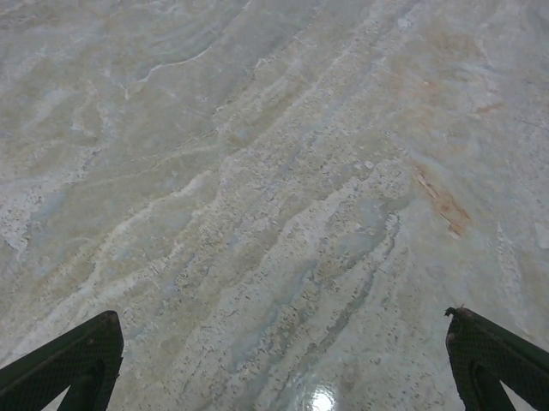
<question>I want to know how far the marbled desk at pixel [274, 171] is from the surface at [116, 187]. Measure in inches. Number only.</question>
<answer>3.7</answer>
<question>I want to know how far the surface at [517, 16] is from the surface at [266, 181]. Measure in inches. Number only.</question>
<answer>13.3</answer>
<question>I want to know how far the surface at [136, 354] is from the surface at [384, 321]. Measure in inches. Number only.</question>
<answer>4.6</answer>
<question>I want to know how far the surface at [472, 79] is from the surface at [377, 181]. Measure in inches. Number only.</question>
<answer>5.9</answer>
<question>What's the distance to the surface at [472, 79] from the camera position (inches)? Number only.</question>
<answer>11.0</answer>
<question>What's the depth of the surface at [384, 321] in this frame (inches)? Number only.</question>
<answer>6.5</answer>
